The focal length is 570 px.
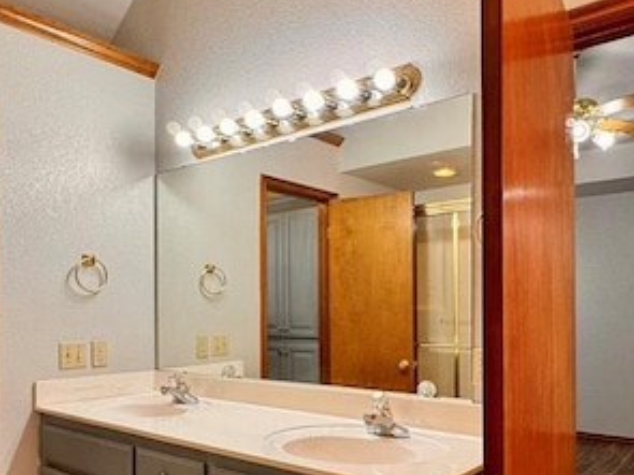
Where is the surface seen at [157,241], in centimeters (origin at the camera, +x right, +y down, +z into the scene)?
(-74, 4, 280)

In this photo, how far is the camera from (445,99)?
1862 millimetres

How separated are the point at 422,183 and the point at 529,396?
114 cm

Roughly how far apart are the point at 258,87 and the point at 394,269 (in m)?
0.96

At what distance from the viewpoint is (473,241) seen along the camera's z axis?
1809 millimetres

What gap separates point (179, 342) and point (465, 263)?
1453 mm

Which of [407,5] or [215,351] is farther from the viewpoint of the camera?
[215,351]

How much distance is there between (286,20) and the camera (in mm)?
2380

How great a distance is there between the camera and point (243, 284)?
2511mm

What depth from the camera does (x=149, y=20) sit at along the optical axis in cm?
299

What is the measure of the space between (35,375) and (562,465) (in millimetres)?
2035

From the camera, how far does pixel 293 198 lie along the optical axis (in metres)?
2.39

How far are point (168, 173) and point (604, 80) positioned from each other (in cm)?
248

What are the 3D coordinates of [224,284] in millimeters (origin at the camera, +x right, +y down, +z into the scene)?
(-400, 227, 2571)

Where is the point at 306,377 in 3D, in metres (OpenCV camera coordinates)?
(-0.04, 0.57, 2.24)

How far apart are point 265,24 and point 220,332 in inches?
51.0

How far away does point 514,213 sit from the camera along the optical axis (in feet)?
3.03

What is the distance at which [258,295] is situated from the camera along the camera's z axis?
2.45 meters

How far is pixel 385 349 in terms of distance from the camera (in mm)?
2018

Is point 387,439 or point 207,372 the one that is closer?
point 387,439

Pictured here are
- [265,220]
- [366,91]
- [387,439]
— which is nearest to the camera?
[387,439]

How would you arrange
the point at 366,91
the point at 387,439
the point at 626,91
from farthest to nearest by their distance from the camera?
the point at 626,91
the point at 366,91
the point at 387,439

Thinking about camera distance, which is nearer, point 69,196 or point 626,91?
point 69,196
